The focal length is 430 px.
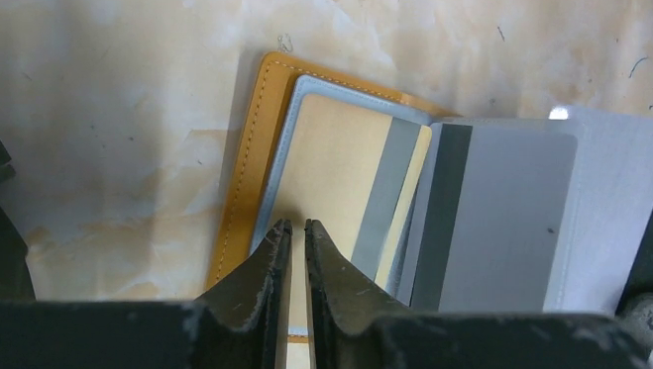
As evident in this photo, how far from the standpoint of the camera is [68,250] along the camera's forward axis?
0.423ft

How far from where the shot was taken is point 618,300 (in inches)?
5.64

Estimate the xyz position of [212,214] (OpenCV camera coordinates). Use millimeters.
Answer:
(-40, 10, 148)

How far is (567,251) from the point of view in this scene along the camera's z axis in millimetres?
137

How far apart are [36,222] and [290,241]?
8.0 cm

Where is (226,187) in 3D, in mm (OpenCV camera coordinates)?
(-36, 1, 149)

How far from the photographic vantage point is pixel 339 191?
164mm

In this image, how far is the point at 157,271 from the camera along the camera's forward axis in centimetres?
14.2

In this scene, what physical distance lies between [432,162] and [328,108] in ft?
0.157

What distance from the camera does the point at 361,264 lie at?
0.339ft

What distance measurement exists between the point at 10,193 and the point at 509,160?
157mm

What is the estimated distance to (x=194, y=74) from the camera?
0.139 metres

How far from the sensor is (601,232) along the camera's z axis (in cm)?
13.8

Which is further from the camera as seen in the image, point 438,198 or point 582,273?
point 438,198

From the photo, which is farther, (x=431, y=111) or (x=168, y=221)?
(x=431, y=111)

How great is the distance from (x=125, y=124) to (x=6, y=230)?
45 mm

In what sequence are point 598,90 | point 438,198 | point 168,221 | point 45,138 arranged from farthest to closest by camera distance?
point 598,90, point 438,198, point 168,221, point 45,138

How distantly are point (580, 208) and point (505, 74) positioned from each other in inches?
3.49

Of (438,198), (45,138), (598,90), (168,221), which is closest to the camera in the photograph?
(45,138)

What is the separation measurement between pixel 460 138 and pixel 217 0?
9.9cm

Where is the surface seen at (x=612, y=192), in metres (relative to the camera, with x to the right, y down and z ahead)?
(0.087, 0.002, 0.135)

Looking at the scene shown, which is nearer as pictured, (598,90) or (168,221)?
(168,221)

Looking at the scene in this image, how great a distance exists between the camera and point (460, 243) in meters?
0.158
